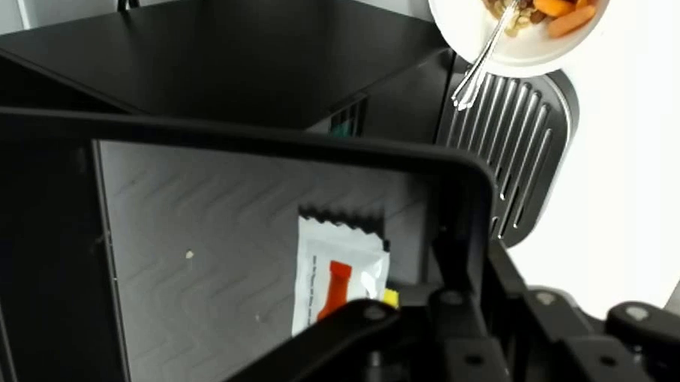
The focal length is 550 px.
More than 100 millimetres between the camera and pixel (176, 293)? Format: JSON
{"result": true}
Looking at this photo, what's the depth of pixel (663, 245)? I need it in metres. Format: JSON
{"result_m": 0.50}
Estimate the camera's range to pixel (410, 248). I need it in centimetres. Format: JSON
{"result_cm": 20}
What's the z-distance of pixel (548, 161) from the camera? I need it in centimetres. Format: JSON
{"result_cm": 50}
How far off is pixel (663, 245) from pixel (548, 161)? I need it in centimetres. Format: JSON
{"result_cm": 13}
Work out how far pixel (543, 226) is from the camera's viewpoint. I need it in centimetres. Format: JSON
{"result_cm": 55}
